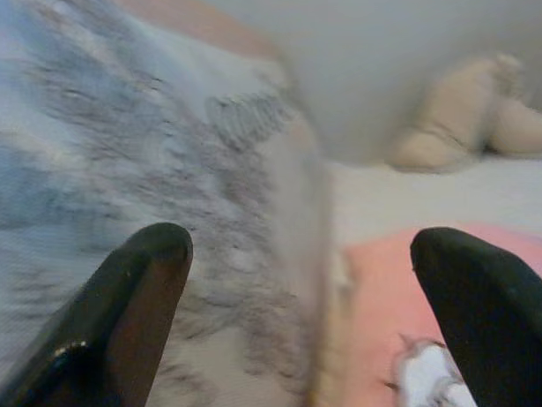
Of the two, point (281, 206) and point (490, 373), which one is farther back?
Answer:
point (281, 206)
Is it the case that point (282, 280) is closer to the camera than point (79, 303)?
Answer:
no
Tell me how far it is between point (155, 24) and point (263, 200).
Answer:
~210 mm
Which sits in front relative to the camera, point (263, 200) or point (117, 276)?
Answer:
point (117, 276)
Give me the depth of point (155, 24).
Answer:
~359 mm
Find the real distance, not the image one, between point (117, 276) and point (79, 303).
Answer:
~8 mm
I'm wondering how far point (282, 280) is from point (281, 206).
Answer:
~114 mm
